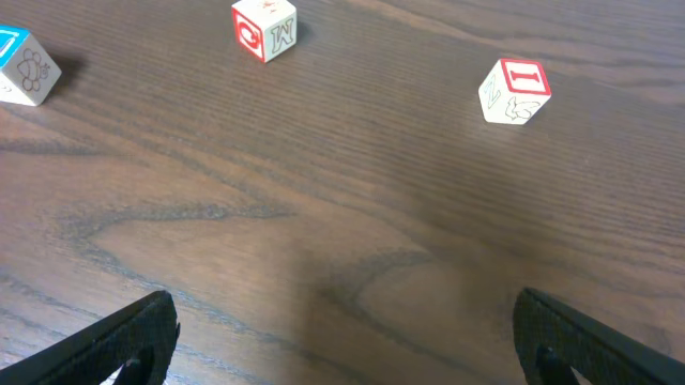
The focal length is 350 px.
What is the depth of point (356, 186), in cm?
20.8
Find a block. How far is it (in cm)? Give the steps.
Location: (515, 91)
Endpoints: (478, 89), (550, 94)
Size in pixels = sqrt((550 - 478)^2 + (94 - 89)^2) = 72 px
True size ≈ 4.5 cm
Depth = focal length * true size / size in pixels = 350 * 4.5 / 72 = 21.9 cm
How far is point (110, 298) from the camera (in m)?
0.17
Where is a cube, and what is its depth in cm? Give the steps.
Location: (29, 71)
Endpoints: (30, 33), (30, 105)
Size in pixels = 105 - 33 = 72 px
True size ≈ 3.9 cm
Depth = focal length * true size / size in pixels = 350 * 3.9 / 72 = 19.0 cm
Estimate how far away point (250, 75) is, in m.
0.23
